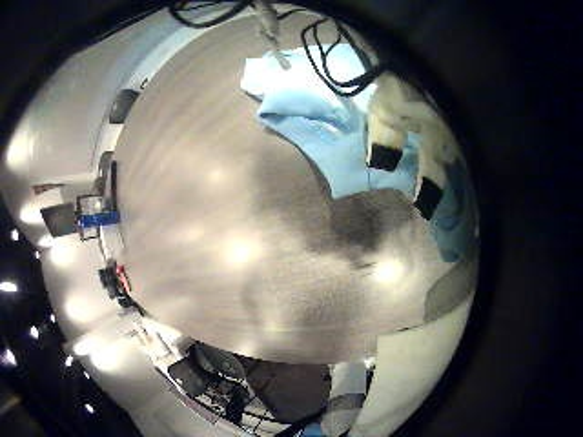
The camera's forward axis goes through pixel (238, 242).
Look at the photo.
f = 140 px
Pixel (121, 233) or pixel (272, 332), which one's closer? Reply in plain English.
pixel (272, 332)

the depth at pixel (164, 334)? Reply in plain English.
Its depth is about 1.481 meters.

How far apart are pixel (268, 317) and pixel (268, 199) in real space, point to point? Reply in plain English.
I get 0.204 meters.

